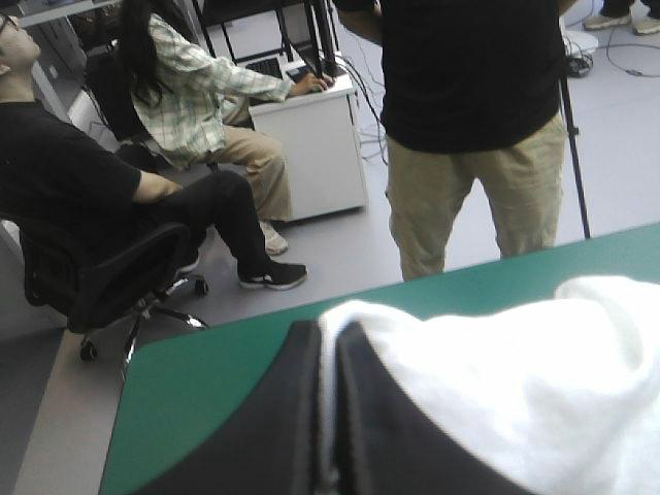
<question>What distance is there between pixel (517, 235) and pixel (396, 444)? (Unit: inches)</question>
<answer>50.2 inches</answer>
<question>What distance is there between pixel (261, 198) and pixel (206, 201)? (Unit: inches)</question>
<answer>18.0 inches</answer>
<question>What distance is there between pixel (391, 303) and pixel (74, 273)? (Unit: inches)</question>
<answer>49.1 inches</answer>
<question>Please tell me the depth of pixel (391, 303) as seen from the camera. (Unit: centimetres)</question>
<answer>78.7 centimetres</answer>
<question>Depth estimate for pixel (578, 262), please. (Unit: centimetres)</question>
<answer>77.7 centimetres</answer>
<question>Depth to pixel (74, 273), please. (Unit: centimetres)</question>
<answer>164.5 centimetres</answer>
